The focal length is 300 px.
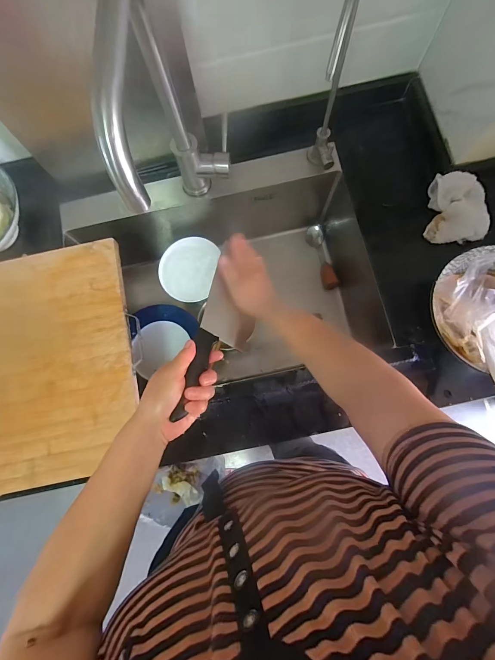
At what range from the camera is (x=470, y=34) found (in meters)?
0.427

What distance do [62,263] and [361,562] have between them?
58.3cm

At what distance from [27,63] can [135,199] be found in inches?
16.71

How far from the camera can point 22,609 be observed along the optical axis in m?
0.244

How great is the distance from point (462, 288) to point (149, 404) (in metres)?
0.431

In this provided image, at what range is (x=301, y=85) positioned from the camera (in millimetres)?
488

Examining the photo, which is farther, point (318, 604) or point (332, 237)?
point (332, 237)

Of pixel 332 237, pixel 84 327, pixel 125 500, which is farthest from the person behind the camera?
pixel 332 237

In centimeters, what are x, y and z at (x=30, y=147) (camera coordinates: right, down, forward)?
(-36.3, -30.6, 49.8)

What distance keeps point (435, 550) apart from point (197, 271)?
1.949ft

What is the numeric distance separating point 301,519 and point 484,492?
12.7 centimetres

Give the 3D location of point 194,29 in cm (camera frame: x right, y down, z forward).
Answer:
(-7.5, -42.7, 42.3)

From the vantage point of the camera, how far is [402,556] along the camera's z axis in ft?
0.583

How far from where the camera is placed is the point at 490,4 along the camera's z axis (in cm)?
39.4

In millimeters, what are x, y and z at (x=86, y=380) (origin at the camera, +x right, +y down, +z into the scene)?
(-267, 85, 493)

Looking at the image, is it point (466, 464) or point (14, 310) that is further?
point (14, 310)

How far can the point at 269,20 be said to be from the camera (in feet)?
1.419

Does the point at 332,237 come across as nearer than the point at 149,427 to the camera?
No

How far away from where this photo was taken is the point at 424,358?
0.503 m

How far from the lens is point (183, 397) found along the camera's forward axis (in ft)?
1.117

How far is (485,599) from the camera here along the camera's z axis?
0.464ft

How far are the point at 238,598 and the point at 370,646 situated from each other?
0.090 meters

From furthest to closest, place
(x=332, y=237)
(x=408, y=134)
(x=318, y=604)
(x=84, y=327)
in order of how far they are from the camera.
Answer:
(x=332, y=237)
(x=408, y=134)
(x=84, y=327)
(x=318, y=604)
